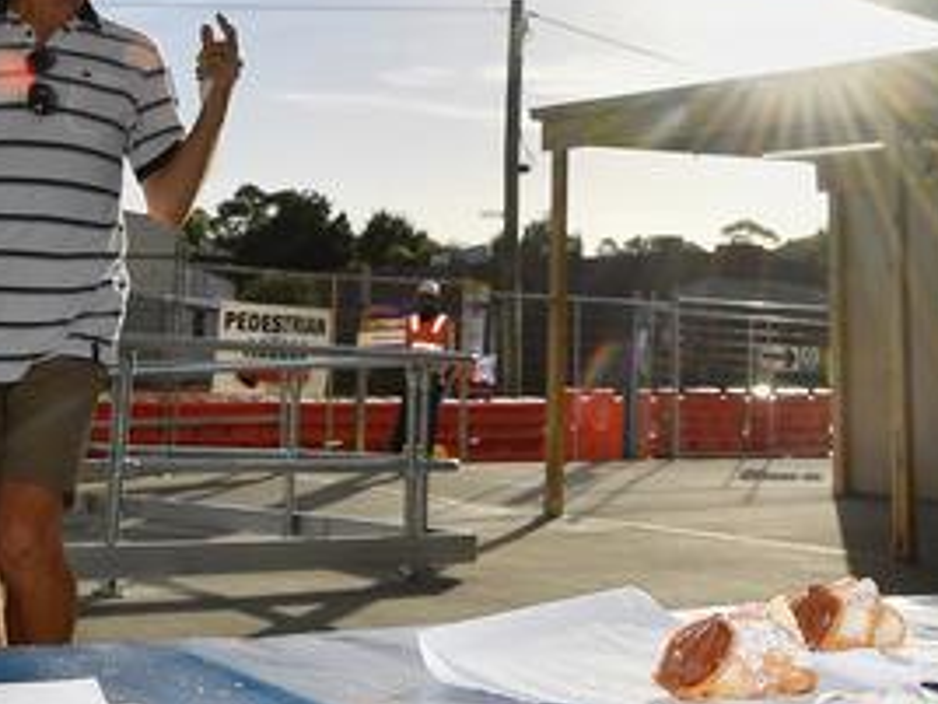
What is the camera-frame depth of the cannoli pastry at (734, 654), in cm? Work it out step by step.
Edges: (653, 669), (810, 653)
Real size across the view ≈ 20.6 cm
Size in the image = sqrt((810 - 653)^2 + (669 - 653)^2) = 158 px
Focal length ≈ 1240 px
Distance from the camera = focal length * real size / size in the image = 1240 * 20.6 / 158 = 161.7 cm
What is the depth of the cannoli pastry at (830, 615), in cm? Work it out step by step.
Edges: (771, 615), (900, 611)
Real size across the view ≈ 20.2 cm
Size in the image = sqrt((900 - 771)^2 + (615 - 611)^2) = 129 px
Distance from the camera = focal length * real size / size in the image = 1240 * 20.2 / 129 = 194.2 cm
